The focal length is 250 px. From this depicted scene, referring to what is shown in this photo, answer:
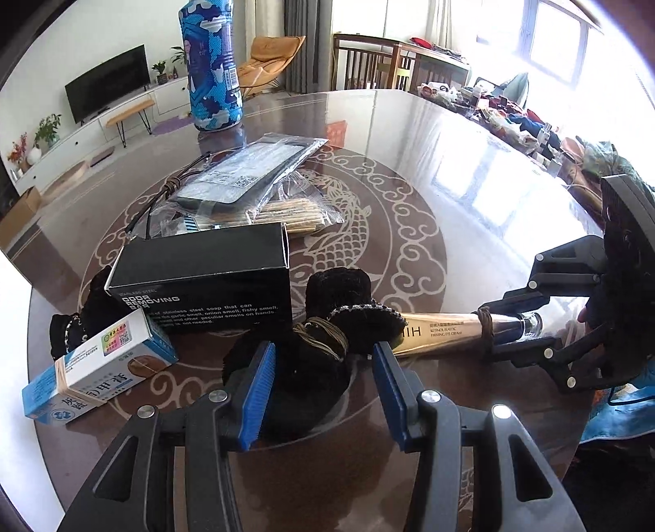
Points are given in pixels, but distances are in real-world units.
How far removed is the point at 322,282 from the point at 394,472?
12.1 cm

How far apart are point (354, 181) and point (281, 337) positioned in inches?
7.89

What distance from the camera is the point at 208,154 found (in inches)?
9.61

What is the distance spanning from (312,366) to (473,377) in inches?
4.57

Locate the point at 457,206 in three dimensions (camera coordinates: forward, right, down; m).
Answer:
(0.251, 0.155, -0.088)

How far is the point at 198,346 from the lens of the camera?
0.15 metres

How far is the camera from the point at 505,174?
33.5 cm

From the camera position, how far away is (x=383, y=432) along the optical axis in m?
0.12

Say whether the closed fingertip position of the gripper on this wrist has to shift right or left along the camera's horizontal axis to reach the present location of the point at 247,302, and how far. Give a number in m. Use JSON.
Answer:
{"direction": "left", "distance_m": 0.040}

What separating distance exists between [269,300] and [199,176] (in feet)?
0.55

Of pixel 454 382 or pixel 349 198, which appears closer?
pixel 454 382

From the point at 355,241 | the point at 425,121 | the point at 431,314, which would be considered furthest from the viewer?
the point at 425,121

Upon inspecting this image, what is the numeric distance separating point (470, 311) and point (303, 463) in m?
0.16

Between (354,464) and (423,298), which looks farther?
(423,298)

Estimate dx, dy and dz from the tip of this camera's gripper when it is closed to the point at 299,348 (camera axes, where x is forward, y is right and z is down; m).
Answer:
(-0.013, -0.011, -0.003)

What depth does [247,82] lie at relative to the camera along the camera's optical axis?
1.22m

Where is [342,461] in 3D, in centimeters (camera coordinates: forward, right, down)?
(11.4, 1.1, 9.9)

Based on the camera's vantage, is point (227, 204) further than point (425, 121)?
No

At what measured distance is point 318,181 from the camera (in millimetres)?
252

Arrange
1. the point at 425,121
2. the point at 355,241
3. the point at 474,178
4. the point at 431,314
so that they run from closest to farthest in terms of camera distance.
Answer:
the point at 431,314 < the point at 355,241 < the point at 474,178 < the point at 425,121

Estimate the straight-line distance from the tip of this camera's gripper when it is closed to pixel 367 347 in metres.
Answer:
0.03

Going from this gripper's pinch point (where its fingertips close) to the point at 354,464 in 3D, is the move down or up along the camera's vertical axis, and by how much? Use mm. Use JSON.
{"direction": "down", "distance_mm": 67}

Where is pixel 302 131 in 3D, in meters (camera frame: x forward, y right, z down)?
(0.328, -0.030, -0.224)

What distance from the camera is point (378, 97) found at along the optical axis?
505 millimetres

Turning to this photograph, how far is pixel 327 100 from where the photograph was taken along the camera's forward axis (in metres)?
0.45

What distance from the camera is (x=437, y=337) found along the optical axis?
0.485ft

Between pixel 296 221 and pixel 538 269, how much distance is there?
0.674 feet
